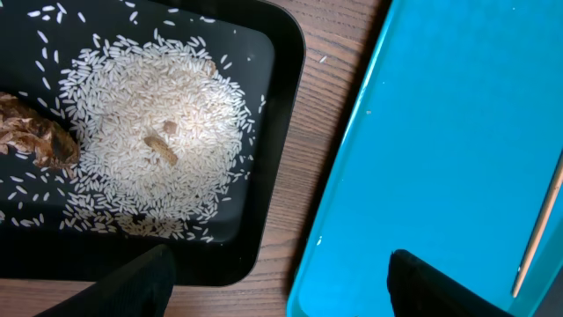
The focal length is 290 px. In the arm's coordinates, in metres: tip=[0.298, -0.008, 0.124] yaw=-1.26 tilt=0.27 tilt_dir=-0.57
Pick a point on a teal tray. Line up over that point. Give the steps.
Teal tray: at (452, 143)
Spot straight below the gripper: (245, 156)
Offset right in the picture ~ 0.187 m
Offset up in the picture ~ 0.001 m
Picture right, in the arm's axes = (cos(yaw), sin(yaw)) = (cos(-1.26), sin(-1.26)) = (0.306, -0.952)
Picture up, in the arm's axes = (-sin(yaw), cos(yaw)) = (0.952, 0.306)
Move = offset right * picture right + offset up * picture up = 0.187 * (0.306, -0.952) + 0.001 * (0.952, 0.306) = (0.058, -0.178) m
New position = tip + move = (0.298, -0.008) + (0.058, -0.178) = (0.356, -0.186) m
Length of the move = sqrt(0.058**2 + (-0.178)**2) = 0.187 m
Lined up to begin with (within 0.02 m)? 0.187 >= 0.02, so no
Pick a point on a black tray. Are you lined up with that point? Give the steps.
Black tray: at (47, 254)
Spot straight below the gripper: (245, 156)
Offset right in the picture ~ -0.138 m
Offset up in the picture ~ -0.061 m
Picture right, in the arm's axes = (cos(yaw), sin(yaw)) = (cos(-1.26), sin(-1.26)) = (0.306, -0.952)
Picture up, in the arm's axes = (-sin(yaw), cos(yaw)) = (0.952, 0.306)
Move = offset right * picture right + offset up * picture up = -0.138 * (0.306, -0.952) + (-0.061) * (0.952, 0.306) = (-0.100, 0.113) m
New position = tip + move = (0.298, -0.008) + (-0.100, 0.113) = (0.198, 0.105) m
Length of the move = sqrt((-0.100)**2 + 0.113**2) = 0.151 m
Lined up (within 0.02 m)? 0.151 >= 0.02, so no
